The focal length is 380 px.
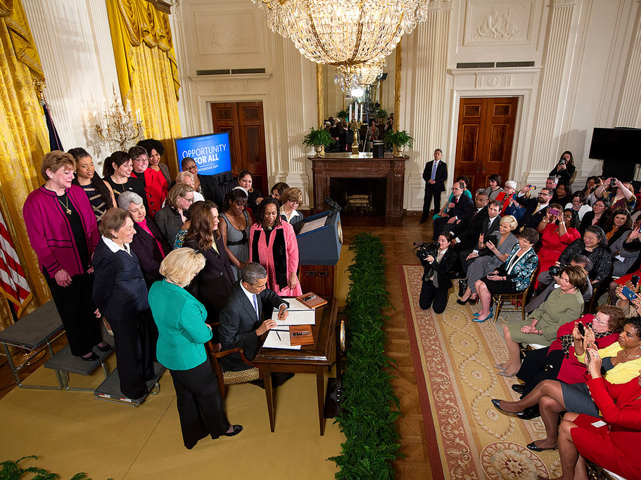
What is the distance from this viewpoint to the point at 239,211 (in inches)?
170

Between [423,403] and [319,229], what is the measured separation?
1.97 metres

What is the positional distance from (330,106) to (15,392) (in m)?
7.62

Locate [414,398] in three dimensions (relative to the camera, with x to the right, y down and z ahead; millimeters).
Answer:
(906, 1517, 3605)

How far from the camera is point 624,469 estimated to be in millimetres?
2190

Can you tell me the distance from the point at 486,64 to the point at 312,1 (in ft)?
19.3

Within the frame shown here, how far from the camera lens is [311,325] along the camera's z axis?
10.1 ft

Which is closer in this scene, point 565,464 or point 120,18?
point 565,464

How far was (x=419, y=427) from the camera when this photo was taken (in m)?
3.27

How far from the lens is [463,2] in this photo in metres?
7.96

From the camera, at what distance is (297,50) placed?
8634 mm

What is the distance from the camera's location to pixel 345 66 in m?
4.63

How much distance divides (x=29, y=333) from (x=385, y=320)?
149 inches

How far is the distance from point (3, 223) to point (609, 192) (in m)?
8.91

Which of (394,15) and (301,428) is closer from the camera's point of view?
(301,428)

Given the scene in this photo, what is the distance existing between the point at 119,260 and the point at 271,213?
4.62 ft

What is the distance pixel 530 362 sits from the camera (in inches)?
135

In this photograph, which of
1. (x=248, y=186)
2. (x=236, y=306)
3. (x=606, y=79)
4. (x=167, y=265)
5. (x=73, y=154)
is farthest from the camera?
(x=606, y=79)

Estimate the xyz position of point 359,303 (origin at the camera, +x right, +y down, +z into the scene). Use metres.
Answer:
(0.51, 0.81, 4.82)

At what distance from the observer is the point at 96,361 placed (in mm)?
3654

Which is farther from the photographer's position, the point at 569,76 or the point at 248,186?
the point at 569,76

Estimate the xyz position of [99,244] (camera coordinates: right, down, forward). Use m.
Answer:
(-1.73, 0.03, 3.02)

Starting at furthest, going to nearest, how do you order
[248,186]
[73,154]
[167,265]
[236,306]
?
1. [248,186]
2. [73,154]
3. [236,306]
4. [167,265]
